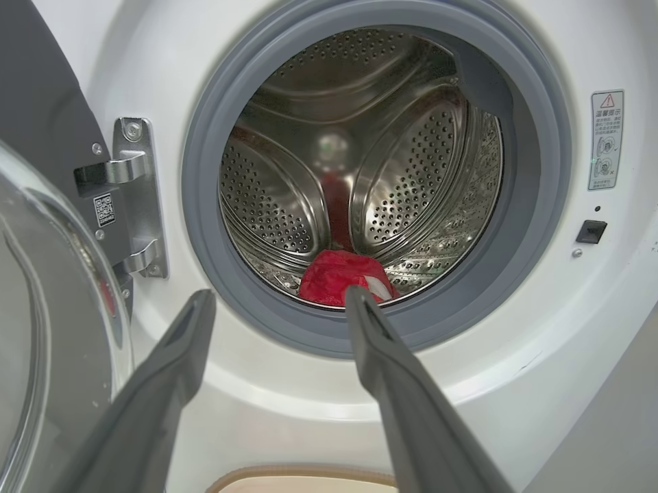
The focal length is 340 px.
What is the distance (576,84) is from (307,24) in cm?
19.5

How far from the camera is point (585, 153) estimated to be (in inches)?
10.87

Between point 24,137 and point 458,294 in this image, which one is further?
point 458,294

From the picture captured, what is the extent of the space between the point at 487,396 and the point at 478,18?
13.56 inches

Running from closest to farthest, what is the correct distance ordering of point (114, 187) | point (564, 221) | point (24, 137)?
point (24, 137)
point (114, 187)
point (564, 221)

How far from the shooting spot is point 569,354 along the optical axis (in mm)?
352

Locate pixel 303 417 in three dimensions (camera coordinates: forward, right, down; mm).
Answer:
(358, -27, 181)

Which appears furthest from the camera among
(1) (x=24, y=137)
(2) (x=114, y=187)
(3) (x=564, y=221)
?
(3) (x=564, y=221)

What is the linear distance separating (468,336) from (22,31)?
398mm

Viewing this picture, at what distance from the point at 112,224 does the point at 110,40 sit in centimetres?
11.9

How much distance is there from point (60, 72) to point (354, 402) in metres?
0.37

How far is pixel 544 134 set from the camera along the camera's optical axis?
0.26m

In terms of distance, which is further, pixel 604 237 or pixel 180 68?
pixel 604 237

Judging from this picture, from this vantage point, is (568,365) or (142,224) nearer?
(142,224)

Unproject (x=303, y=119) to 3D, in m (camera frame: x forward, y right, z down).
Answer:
(0.517, -0.040, -0.197)

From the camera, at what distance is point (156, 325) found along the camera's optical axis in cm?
29.3

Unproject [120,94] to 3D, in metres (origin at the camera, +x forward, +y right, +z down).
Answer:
(0.210, -0.142, -0.104)

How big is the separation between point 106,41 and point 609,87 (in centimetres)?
34.9

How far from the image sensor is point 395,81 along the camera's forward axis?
0.50m

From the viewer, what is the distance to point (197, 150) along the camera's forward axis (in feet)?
0.77

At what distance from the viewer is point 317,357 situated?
347 mm

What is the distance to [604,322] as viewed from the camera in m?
0.34

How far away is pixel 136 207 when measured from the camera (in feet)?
0.79
